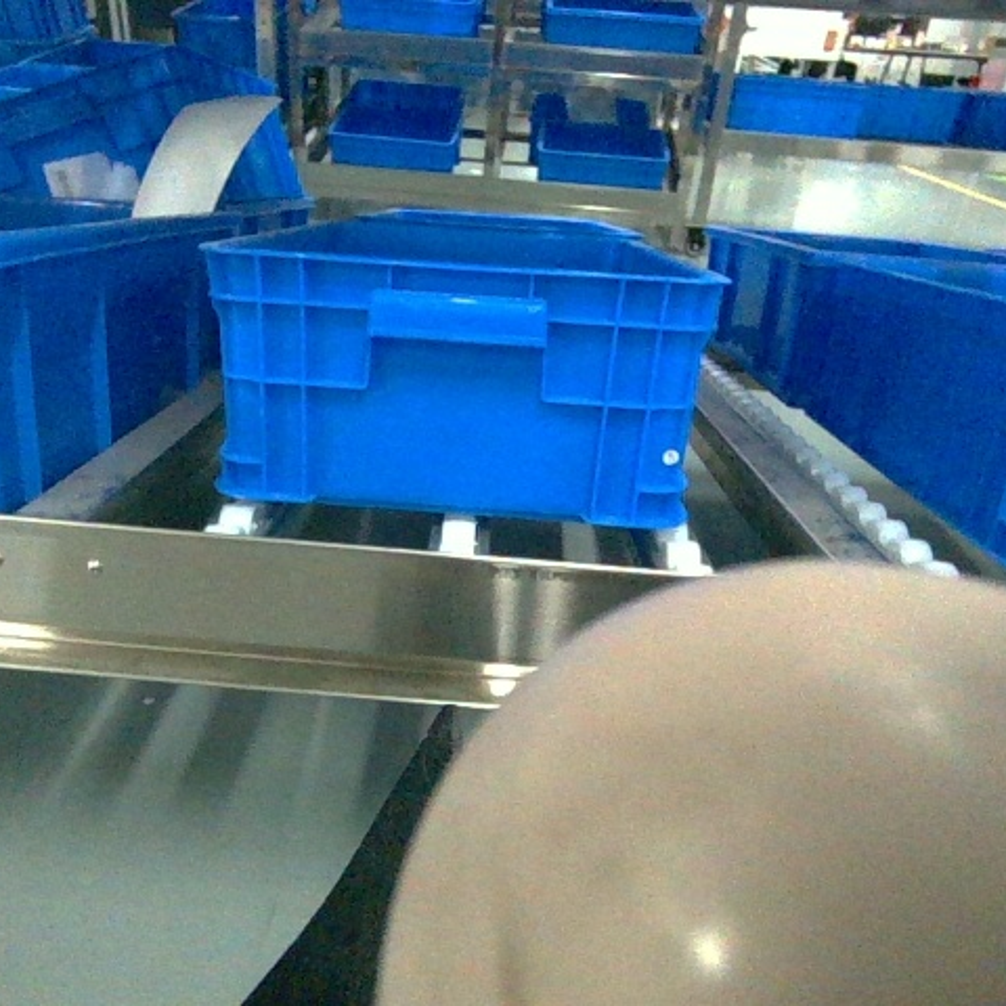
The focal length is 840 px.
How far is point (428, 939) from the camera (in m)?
0.074
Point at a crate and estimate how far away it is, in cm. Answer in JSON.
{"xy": [426, 361], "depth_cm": 51.0}
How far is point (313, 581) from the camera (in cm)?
46.0
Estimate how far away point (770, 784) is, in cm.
6.4
